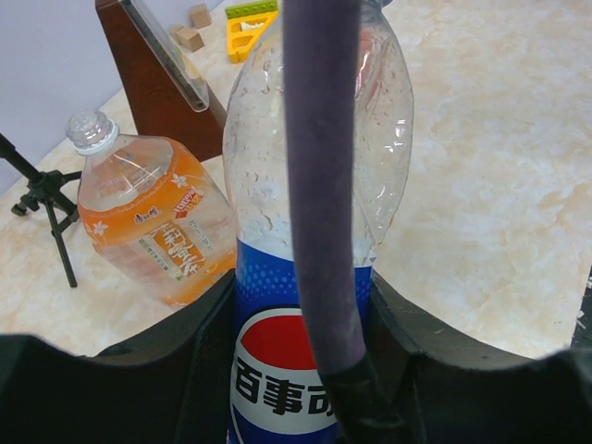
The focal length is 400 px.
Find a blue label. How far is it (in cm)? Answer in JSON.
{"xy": [280, 409], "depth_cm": 10.5}
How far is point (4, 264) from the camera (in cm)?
48.9
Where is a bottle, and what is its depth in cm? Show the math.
Location: (153, 203)
Endpoints: (92, 244), (193, 156)
Apparent size = √((193 - 92)² + (244 - 156)²) = 134 px
Physical size ≈ 9.7 cm
Distance from the camera = focal length × physical size / apparent size = 400 × 9.7 / 134 = 29.0 cm
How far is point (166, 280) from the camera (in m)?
0.336
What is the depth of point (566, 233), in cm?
34.5
